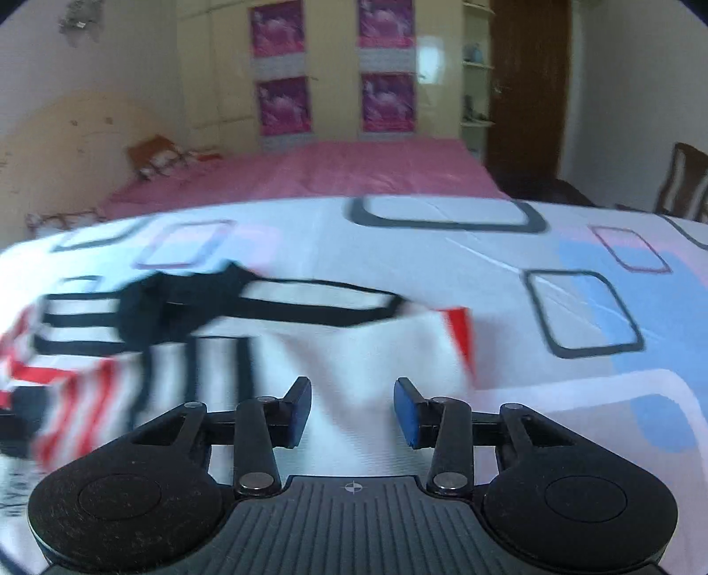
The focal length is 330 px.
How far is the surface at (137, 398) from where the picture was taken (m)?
0.174 m
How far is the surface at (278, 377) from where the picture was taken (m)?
0.188 m
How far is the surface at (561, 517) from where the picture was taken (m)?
0.040 m
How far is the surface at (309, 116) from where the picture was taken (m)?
2.077 m
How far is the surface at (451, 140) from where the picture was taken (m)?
1.669 m
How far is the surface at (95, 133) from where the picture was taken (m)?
1.133 m
